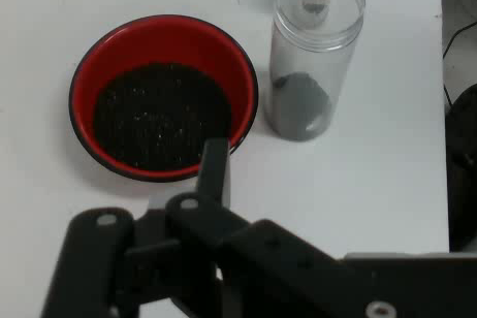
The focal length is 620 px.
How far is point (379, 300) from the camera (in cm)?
9.6
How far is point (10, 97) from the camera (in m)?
0.57
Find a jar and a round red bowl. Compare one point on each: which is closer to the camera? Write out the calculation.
Jar: pixel (311, 56), depth ≈ 43.5 cm
Round red bowl: pixel (185, 40), depth ≈ 56.4 cm
Depths: 43.5 < 56.4
Answer: jar
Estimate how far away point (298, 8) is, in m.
0.42
